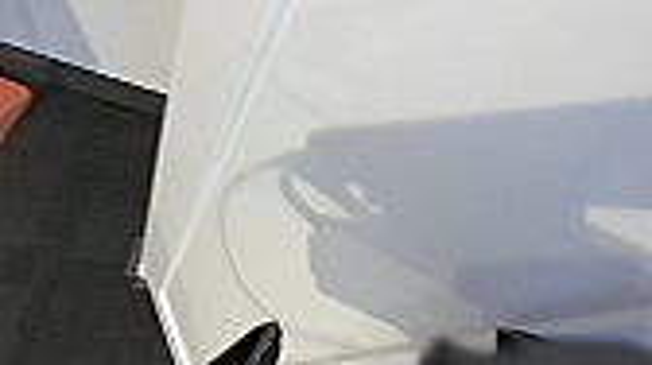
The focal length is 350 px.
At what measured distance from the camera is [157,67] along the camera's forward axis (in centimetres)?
101.5

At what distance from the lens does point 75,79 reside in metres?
1.033

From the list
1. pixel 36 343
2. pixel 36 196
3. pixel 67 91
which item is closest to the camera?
pixel 36 343

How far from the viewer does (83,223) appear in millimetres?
890

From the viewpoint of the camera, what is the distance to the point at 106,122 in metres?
1.054

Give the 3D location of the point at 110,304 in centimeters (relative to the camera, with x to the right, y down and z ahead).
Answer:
(-50.9, 27.2, 83.5)

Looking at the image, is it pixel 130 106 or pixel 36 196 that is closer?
pixel 36 196

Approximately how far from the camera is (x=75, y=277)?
2.717 ft

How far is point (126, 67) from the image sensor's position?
1.012 metres

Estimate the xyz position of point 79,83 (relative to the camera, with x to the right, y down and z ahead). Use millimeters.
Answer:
(-730, -328, 1042)

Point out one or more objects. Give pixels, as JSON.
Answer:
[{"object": "white door panel", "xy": [436, 118]}]

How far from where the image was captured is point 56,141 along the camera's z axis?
3.143 feet

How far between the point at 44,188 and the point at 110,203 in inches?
6.08

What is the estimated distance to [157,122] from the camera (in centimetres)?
113.6

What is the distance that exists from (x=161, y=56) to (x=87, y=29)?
0.603ft

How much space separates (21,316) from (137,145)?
526mm

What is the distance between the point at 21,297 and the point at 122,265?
7.95 inches

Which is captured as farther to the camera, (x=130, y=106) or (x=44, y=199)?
(x=130, y=106)
